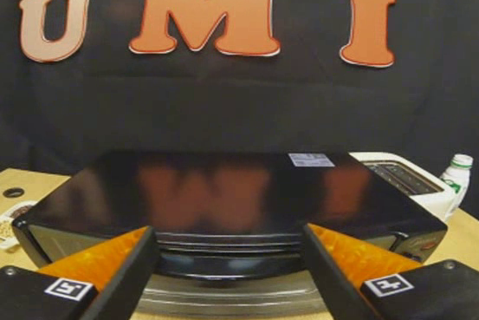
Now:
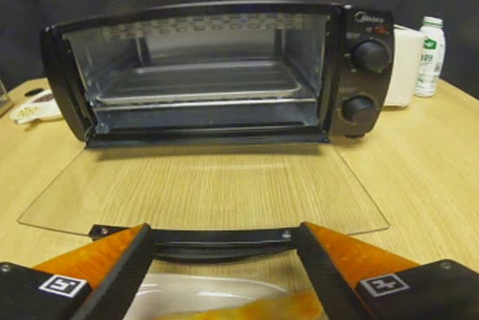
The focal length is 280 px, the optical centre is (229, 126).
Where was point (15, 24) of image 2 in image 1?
[2, 93]
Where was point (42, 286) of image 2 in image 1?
on the gripper
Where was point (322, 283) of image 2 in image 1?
on the gripper
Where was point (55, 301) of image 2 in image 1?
on the gripper
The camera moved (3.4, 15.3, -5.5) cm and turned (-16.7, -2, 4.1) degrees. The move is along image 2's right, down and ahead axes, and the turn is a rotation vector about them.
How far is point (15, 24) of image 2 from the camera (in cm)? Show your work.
Same point in image 1: (2, 93)
Lens distortion: too large to triangulate
Depth ~ 70.7 cm
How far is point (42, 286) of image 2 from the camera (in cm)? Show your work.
Same point in image 1: it moves with the camera, so can't triangulate
Depth ~ 6.2 cm
